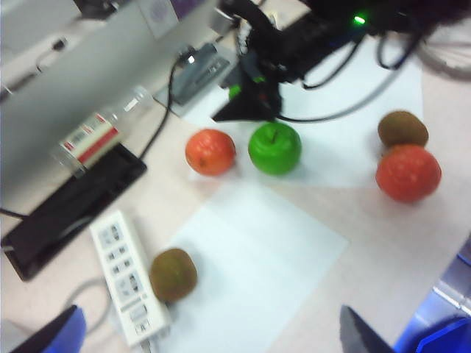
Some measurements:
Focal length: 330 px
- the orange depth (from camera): 16 in.
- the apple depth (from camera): 19 in.
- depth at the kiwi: 17 in.
